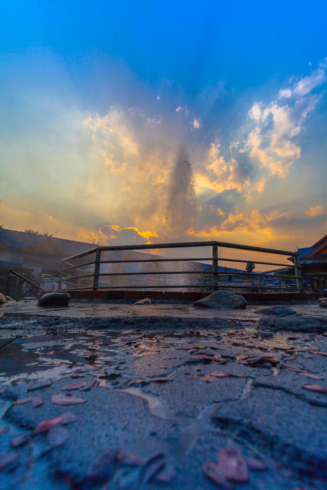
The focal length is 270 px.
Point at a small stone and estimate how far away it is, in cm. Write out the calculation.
Pixel: (222, 301)
Endpoints: (195, 301), (246, 300)
Size in pixels = sqrt((246 - 195)**2 + (301 - 300)**2) = 51 px
Physical size ~ 79.4 cm
Distance = focal length * physical size / size in pixels = 270 * 79.4 / 51 = 420.4 cm
